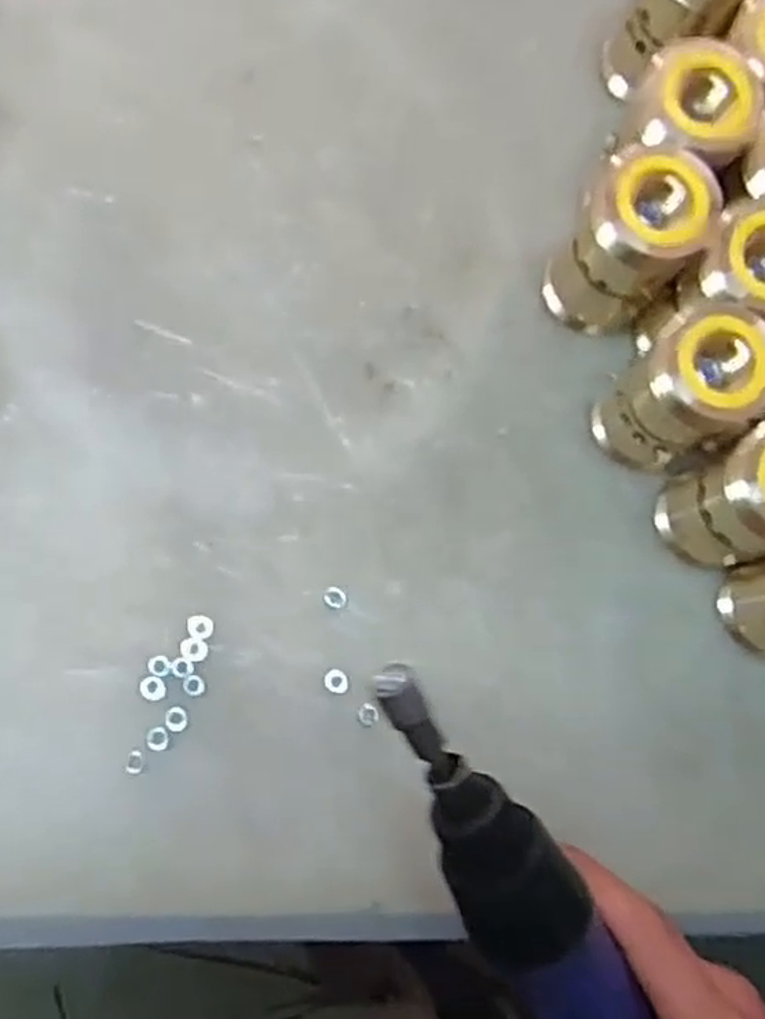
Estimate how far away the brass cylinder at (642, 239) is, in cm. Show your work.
Edges: (683, 150), (589, 333)
True size ≈ 7.6 cm
Size in the image = √((683 - 589)² + (333 - 150)²) = 206 px
Focal length ≈ 950 px
Depth = focal length · true size / size in the image = 950 · 7.6 / 206 = 35.0 cm
